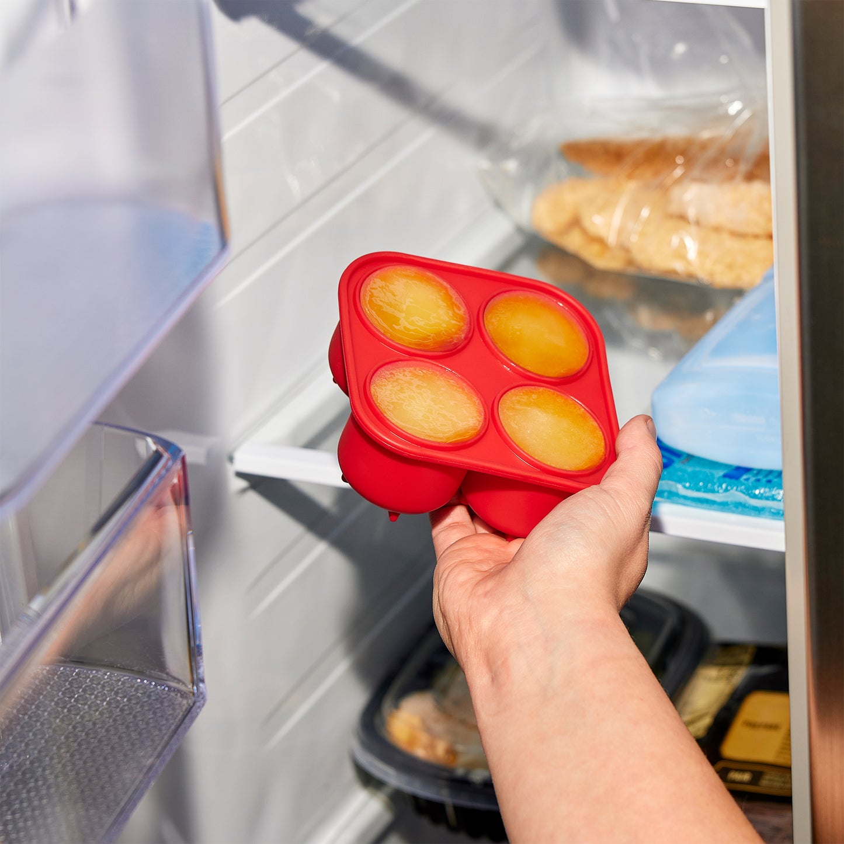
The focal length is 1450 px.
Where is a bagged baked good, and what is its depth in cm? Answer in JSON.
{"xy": [665, 205], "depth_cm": 90.7}
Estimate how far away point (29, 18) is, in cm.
57.3
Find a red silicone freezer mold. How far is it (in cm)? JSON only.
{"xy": [490, 377], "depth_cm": 63.7}
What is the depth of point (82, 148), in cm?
46.4
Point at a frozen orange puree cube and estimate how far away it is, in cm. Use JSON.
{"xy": [427, 402], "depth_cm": 61.1}
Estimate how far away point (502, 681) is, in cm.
56.8
